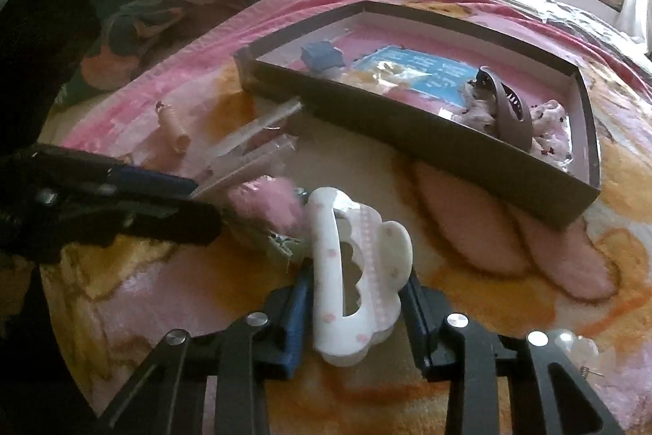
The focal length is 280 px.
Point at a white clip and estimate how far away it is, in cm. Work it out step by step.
Position in the image: (380, 245)
Edge pixels: (314, 277), (409, 273)
Span in pixels = sqrt((409 - 314)^2 + (277 - 273)^2) = 95 px
Actual span: about 3.5 cm
Distance = focal length * actual span / span in pixels = 280 * 3.5 / 95 = 10.3 cm
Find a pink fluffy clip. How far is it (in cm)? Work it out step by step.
Position in the image: (270, 200)
Edge pixels: (243, 218), (297, 197)
Span in pixels = sqrt((297 - 243)^2 + (218 - 197)^2) = 58 px
Actual span: about 2.6 cm
Distance = focal length * actual span / span in pixels = 280 * 2.6 / 58 = 12.6 cm
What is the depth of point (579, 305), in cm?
10.6
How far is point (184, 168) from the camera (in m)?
0.17
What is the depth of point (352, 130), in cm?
18.9
